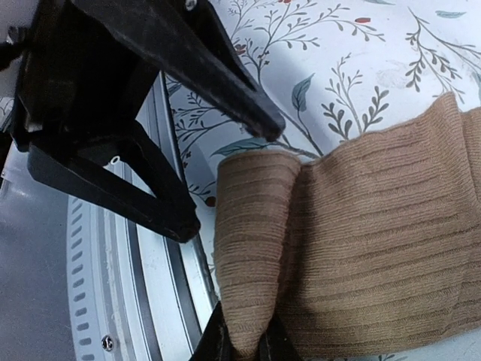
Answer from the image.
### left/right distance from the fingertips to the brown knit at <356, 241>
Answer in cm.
4.3 cm right, more or less.

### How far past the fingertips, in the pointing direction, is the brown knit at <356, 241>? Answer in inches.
Roughly 0.3 in.

